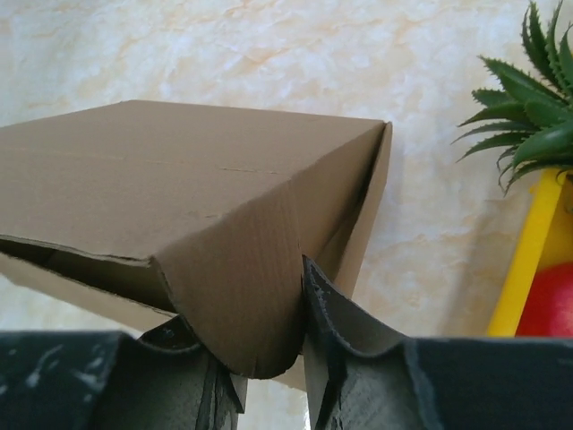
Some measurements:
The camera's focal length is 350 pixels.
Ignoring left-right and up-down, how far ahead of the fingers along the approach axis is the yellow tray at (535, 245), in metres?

0.037m

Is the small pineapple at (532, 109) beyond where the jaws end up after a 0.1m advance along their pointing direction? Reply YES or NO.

NO

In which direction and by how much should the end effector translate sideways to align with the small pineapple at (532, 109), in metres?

0.132m to the right

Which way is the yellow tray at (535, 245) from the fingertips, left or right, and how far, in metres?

0.150m to the right

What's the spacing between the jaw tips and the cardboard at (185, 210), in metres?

0.063m

